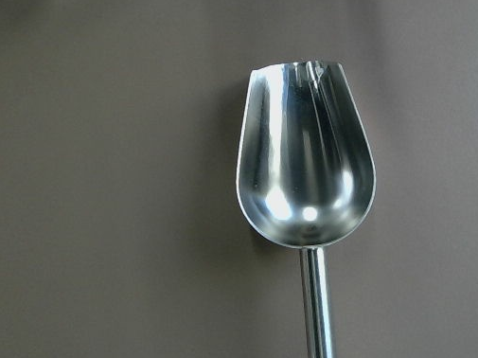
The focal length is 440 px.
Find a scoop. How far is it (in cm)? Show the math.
Pixel: (306, 167)
Opposite edges: (249, 221), (361, 221)
Size in the image = 361 - 249 = 112 px
Physical size ≈ 7.7 cm
Depth = focal length × physical size / size in the image = 440 × 7.7 / 112 = 30.2 cm
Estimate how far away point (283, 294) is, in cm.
33.7
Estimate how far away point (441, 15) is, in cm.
34.8
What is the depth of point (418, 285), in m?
0.33
